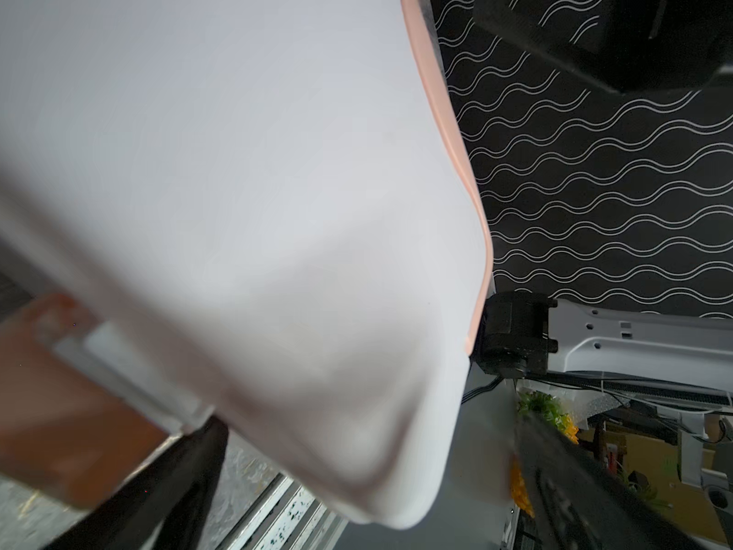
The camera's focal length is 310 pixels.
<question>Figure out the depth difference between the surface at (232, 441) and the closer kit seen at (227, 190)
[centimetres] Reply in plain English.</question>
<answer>Estimated 15.5 centimeters.</answer>
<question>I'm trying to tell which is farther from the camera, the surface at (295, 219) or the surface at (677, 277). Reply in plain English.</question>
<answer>My answer is the surface at (677, 277).</answer>
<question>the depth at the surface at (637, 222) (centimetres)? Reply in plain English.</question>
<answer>Estimated at 48.2 centimeters.</answer>
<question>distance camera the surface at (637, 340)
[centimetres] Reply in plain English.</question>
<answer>30.1 centimeters from the camera.</answer>
